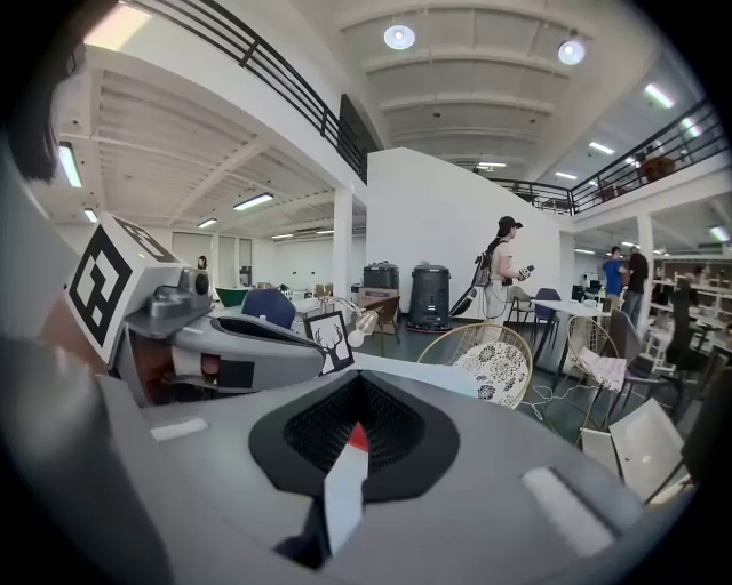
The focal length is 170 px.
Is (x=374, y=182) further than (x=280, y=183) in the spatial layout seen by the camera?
Yes

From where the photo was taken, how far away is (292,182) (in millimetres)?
2820

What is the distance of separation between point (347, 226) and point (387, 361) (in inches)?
102.61

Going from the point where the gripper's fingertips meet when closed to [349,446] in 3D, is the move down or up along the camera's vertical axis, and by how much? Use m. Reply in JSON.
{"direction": "down", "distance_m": 0.265}

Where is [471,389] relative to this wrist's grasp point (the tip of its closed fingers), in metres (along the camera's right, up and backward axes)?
(0.327, -0.247, -0.312)

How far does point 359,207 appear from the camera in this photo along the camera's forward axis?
3550 mm

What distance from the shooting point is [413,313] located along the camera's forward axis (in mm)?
2672

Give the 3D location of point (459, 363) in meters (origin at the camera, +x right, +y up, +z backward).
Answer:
(0.503, -0.402, -0.799)

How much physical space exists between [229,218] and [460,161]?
7.323m

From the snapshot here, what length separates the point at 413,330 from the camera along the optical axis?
103.66 inches

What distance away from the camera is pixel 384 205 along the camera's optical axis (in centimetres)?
326.1

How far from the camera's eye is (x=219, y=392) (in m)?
0.072

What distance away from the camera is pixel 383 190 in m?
3.245

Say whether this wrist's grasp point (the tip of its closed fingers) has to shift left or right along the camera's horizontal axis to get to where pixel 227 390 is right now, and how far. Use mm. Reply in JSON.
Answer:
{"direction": "left", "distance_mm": 72}

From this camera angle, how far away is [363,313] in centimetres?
48.9

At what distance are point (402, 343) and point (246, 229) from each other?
18.728ft

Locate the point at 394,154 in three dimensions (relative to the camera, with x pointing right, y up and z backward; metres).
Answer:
(0.640, 2.812, -3.082)

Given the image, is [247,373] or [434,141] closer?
[247,373]

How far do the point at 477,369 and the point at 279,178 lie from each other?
3.696 m

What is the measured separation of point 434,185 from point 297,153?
2416 mm

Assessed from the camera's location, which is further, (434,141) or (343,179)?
(434,141)

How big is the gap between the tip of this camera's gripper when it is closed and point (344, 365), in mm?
511

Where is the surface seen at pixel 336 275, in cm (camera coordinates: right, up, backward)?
(-45.5, 20.3, -288.9)

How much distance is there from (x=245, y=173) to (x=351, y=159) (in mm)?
2039

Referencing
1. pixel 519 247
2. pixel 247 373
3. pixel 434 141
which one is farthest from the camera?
pixel 434 141

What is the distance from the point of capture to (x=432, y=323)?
249.4cm

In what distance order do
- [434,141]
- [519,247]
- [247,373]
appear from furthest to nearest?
[434,141] → [519,247] → [247,373]
